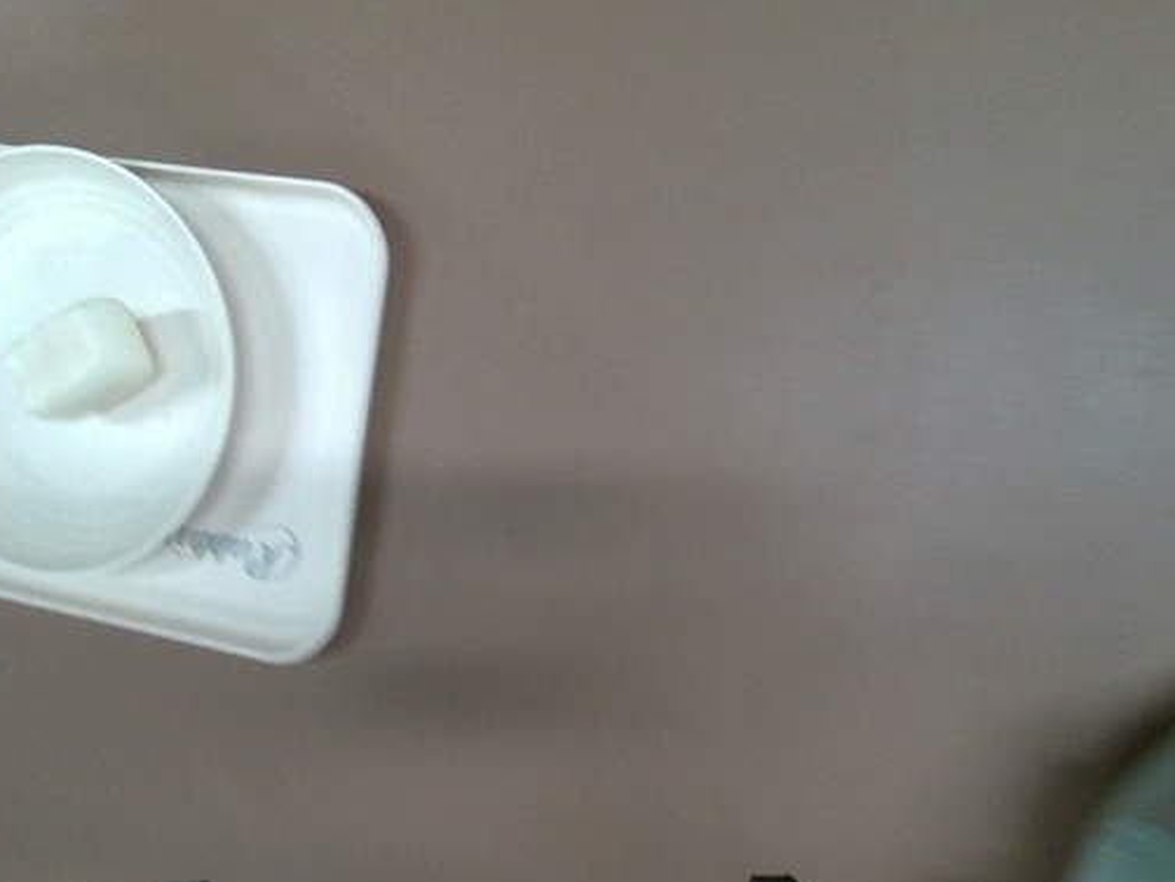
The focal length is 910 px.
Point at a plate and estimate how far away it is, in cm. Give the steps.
Location: (38, 231)
Edges: (55, 148), (55, 568)
Size in pixels = 568 - 148 = 420 px
Physical size ≈ 19.8 cm
Depth = focal length · physical size / size in pixels = 910 · 19.8 / 420 = 42.9 cm
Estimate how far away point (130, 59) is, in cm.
42.4
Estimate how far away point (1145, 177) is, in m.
0.34
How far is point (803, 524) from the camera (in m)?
0.38
